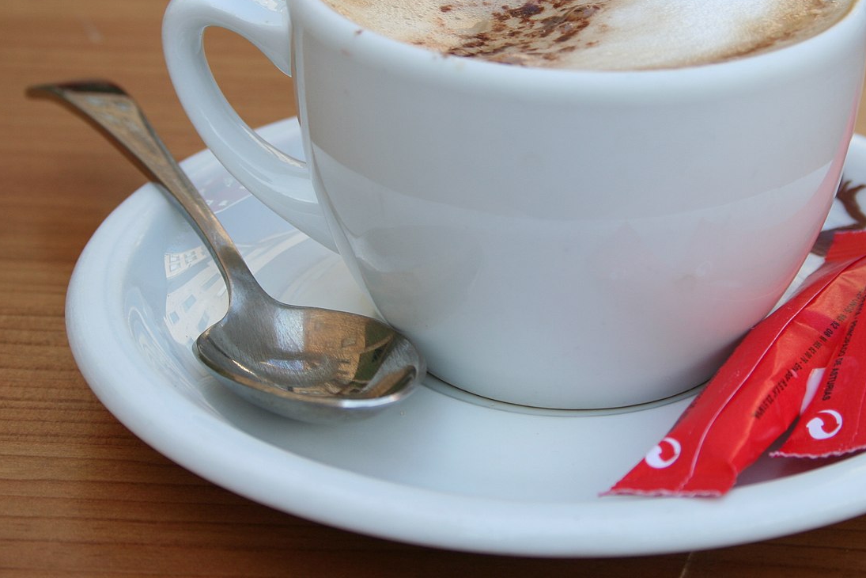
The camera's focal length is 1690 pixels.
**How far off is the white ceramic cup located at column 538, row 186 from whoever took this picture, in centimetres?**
I'd estimate 24.5 centimetres.

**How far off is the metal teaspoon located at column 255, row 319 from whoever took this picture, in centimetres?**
I'd estimate 28.5 centimetres.

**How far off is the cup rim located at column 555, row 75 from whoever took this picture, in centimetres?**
I'd estimate 23.7 centimetres.

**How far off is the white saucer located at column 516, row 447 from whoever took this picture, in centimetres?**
I'd estimate 26.5 centimetres.

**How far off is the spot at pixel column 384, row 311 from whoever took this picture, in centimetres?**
I'd estimate 28.4 centimetres.

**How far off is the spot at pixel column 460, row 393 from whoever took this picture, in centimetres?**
I'd estimate 28.0 centimetres.

